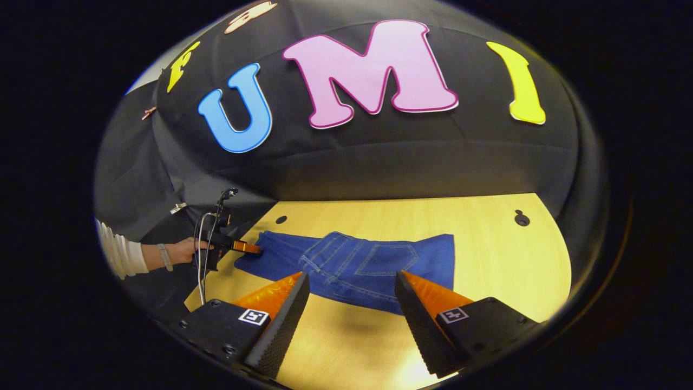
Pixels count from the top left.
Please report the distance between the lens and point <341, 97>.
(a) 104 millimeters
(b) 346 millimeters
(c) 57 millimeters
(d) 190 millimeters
(b)
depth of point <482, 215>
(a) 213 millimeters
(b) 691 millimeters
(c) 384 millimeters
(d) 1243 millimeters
(c)
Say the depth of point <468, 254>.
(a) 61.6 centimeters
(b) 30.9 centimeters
(b)
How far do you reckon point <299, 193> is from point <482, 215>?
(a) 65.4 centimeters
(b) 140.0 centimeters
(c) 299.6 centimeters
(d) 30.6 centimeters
(a)
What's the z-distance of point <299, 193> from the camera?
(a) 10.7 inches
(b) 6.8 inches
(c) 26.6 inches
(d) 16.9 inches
(c)
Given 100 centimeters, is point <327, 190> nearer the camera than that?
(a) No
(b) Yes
(b)
